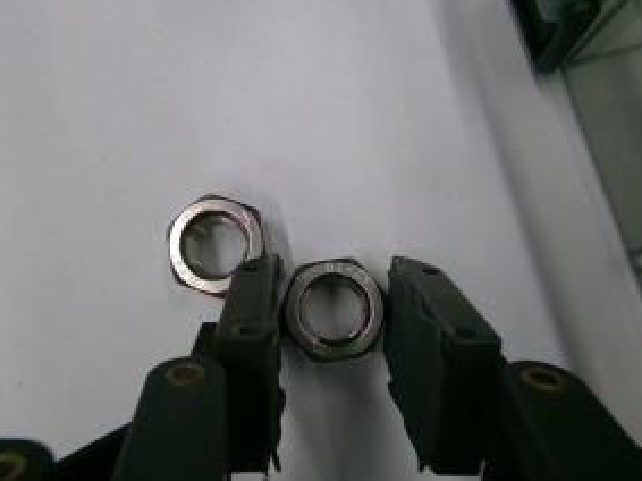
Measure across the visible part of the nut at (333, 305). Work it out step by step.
Actual span: about 1.8 cm
Edges: (326, 263), (342, 359)
Span in pixels = sqrt((342 - 326)^2 + (359 - 263)^2) = 97 px
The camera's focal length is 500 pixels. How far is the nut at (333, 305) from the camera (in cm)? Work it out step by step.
Depth = focal length * actual span / span in pixels = 500 * 1.8 / 97 = 9.3 cm
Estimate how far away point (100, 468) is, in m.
0.06
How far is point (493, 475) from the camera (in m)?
0.07
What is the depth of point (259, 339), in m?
0.07
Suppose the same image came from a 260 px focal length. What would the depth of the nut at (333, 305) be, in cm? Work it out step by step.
Depth = focal length * actual span / span in pixels = 260 * 1.8 / 97 = 4.8 cm
